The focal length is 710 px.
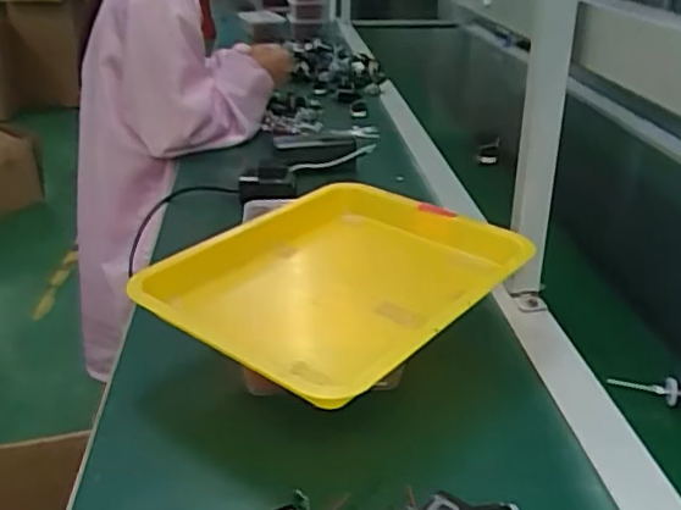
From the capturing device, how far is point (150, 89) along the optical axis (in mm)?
1115

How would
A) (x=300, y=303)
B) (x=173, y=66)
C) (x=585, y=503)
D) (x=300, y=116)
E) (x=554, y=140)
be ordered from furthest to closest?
(x=300, y=116) > (x=173, y=66) > (x=554, y=140) > (x=300, y=303) > (x=585, y=503)

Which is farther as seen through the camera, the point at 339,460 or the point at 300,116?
the point at 300,116

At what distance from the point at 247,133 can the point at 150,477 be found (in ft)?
2.445

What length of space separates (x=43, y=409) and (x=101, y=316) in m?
0.545

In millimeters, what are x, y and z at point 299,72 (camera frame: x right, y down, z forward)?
(-89, -395, 1535)

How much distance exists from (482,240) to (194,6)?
62.6cm

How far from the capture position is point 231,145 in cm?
117.1

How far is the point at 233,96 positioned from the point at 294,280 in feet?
1.910

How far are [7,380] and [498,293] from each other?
150.8 cm

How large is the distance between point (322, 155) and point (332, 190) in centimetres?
22.2

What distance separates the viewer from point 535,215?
93.1cm

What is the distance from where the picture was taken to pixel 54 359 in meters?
1.929

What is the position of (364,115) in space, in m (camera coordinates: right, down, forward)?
(0.044, -0.257, 1.302)

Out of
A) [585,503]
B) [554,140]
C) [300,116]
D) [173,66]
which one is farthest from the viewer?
[300,116]

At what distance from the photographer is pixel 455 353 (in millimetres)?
676

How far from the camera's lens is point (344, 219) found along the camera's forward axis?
0.796 metres

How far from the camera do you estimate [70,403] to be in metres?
1.786

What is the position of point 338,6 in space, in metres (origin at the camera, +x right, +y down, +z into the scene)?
(-0.005, -0.700, 1.997)

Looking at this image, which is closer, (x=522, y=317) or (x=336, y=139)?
(x=522, y=317)

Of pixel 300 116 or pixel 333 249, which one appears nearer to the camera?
pixel 333 249

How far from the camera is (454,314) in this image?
596 millimetres

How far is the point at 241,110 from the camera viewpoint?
3.844ft
